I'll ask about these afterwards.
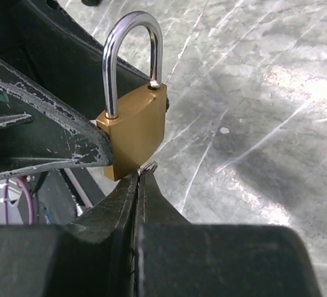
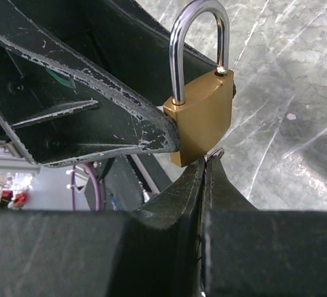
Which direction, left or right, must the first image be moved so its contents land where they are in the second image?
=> right
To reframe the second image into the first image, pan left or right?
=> right
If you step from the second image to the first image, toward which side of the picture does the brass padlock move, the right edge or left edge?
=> left edge
